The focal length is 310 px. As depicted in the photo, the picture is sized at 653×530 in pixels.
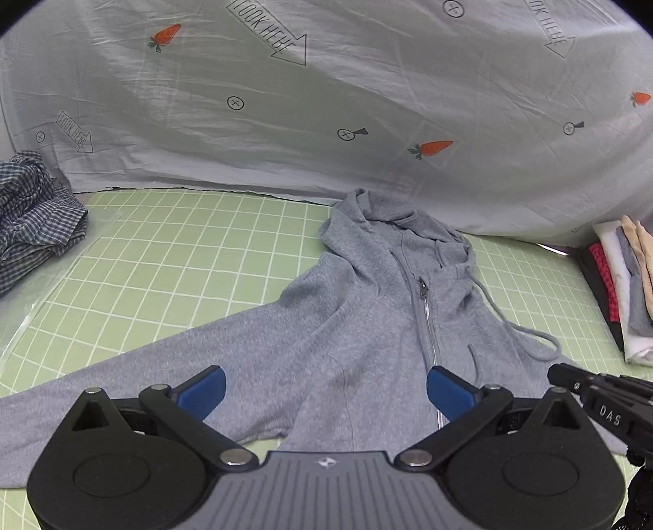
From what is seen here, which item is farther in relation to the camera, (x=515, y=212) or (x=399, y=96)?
(x=515, y=212)

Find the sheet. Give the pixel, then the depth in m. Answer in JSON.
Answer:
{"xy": [326, 102], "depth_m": 0.391}

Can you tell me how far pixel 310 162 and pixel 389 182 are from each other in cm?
14.5

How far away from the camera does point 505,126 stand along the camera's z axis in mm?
372

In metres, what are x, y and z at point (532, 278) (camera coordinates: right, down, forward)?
(0.408, -0.035, 0.499)

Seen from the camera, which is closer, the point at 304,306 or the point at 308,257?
the point at 304,306

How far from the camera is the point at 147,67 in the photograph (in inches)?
13.18

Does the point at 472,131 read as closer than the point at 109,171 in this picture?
Yes

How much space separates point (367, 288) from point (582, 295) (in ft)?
1.792

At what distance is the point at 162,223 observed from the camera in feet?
1.425

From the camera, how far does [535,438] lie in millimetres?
57

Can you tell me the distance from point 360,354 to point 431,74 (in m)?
0.396

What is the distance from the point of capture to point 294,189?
0.516 m

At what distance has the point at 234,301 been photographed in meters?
0.359

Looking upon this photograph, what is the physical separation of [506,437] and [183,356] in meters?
0.308

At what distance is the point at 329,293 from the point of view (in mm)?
356

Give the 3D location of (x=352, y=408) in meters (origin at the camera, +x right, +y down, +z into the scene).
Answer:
(0.026, 0.109, 0.281)

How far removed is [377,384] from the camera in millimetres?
298
